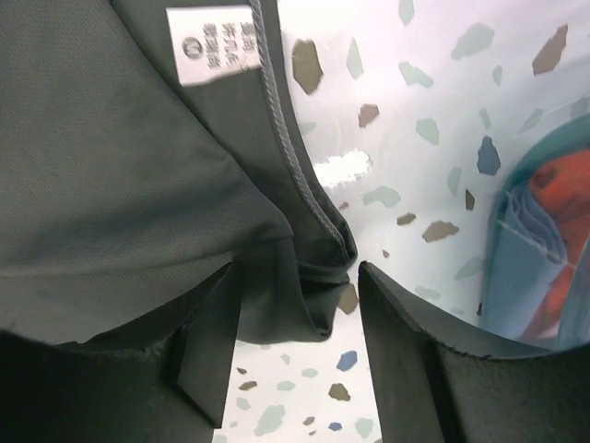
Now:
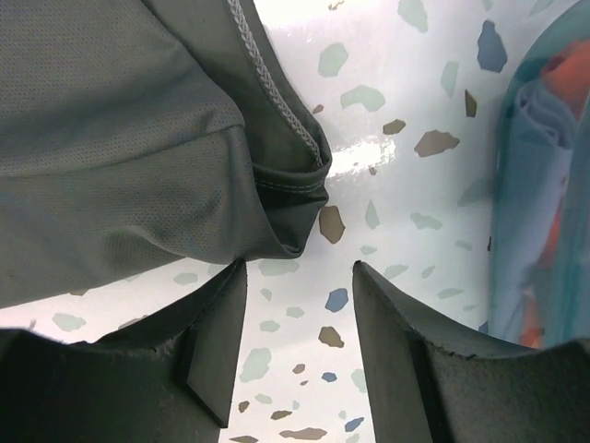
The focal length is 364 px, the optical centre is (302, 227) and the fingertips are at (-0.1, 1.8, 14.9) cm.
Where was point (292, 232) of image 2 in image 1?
[323, 316]
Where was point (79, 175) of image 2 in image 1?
[131, 274]
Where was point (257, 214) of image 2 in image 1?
[299, 308]
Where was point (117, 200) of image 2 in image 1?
[166, 296]
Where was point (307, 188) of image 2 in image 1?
[335, 277]
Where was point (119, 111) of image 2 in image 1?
[176, 219]
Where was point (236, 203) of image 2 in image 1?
[280, 298]
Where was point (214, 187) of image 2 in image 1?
[260, 284]
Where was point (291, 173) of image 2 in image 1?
[323, 267]
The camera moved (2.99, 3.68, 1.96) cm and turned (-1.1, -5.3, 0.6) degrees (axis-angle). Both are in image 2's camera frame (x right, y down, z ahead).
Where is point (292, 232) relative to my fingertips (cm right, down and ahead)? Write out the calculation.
In image 1: (323, 316)
Lens distortion: small
Corrected for the turn = (323, 316) rotated by (1.1, 5.3, -0.6) degrees = (358, 309)
Disparity in y = 309 - 232 = 77 px
Pixels from centre = 309 - 227 = 82 px
Depth = (focal length × move down - pixels from centre × move ahead) / disparity = (364 × 3.68 - 82 × 1.96) / 77 = (1339.52 - 160.72) / 77 = 1178.8 / 77 = 15.3 cm
Right of the camera = (x - centre x) × depth / focal length = (292 - 302) × 15.3 / 364 = -0.4 cm
Down from the camera = (y - centre y) × depth / focal length = (232 - 227) × 15.3 / 364 = 0.2 cm
Offset = (right, down, depth) - fingertips = (-0.4, 0.2, 15.3) - (-0.1, 1.8, 14.9) = (-0.3, -1.6, 0.4) cm
Between the fingers? maybe
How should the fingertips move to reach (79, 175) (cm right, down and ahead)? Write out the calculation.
In image 1: (131, 274)
Lens distortion: small
Corrected for the turn = (131, 274) rotated by (1.1, 5.3, -0.6) degrees = (171, 267)
Disparity in x = 171 - 79 = 92 px
Pixels from centre = 171 - 302 = -131 px
Depth = (focal length × move right - pixels from centre × move ahead) / disparity = (364 × 2.99 - (-131) × 1.96) / 92 = (1088.36 - (-256.76)) / 92 = 1345.12 / 92 = 14.6 cm
Right of the camera = (x - centre x) × depth / focal length = (79 - 302) × 14.6 / 364 = -8.9 cm
Down from the camera = (y - centre y) × depth / focal length = (175 - 227) × 14.6 / 364 = -2.1 cm
Offset = (right, down, depth) - fingertips = (-8.9, -2.1, 14.6) - (-0.1, 1.8, 14.9) = (-8.8, -3.9, -0.3) cm
Between the fingers? no
